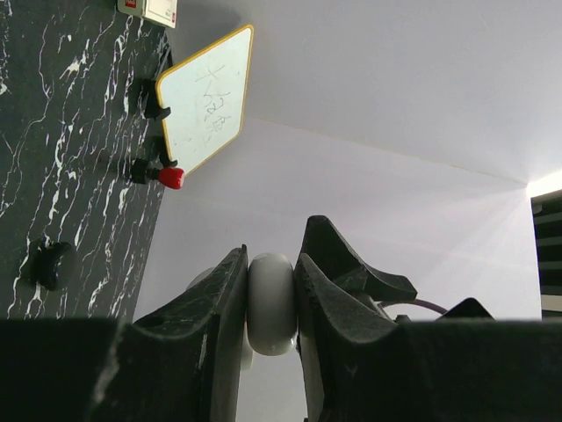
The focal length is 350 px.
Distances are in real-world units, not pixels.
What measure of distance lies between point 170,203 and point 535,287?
93.3cm

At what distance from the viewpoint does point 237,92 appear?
695 mm

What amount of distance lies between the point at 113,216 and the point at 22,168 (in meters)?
0.226

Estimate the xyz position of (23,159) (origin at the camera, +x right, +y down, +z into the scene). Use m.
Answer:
(-0.206, -0.044, 0.279)

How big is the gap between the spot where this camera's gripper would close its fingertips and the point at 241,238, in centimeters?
67.1

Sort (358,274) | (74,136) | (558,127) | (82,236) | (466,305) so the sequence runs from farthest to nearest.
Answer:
(558,127)
(82,236)
(74,136)
(466,305)
(358,274)

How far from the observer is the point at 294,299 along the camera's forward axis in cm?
13.4

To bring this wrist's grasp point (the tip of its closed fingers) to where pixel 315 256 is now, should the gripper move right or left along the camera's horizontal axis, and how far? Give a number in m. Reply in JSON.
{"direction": "right", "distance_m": 0.030}

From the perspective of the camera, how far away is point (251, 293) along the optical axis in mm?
133

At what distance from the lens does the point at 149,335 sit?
0.041m

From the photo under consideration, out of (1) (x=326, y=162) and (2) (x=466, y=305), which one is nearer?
(2) (x=466, y=305)

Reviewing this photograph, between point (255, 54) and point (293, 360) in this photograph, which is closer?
point (255, 54)

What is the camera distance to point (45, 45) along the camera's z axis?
28.0cm

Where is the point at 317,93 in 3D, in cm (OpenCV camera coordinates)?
(9.2, -25.8, 74.2)

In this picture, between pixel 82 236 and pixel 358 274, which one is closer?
pixel 358 274

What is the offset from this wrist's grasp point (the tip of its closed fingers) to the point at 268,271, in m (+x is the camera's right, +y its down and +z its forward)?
(-0.001, 0.004, -0.013)

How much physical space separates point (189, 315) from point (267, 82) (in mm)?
725

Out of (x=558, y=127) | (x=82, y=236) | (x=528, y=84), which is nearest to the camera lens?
(x=82, y=236)

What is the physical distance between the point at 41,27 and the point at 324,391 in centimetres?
33.8

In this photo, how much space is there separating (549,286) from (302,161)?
2174 mm

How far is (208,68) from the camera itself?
1.863 feet

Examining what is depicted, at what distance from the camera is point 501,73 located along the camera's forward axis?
58.4cm

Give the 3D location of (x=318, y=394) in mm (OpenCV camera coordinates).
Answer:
(8, 34, 64)

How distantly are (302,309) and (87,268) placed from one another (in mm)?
422

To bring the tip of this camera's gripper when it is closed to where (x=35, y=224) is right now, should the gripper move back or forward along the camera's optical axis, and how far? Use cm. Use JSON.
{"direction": "forward", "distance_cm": 16.4}

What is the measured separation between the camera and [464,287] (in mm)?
843

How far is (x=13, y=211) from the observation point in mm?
279
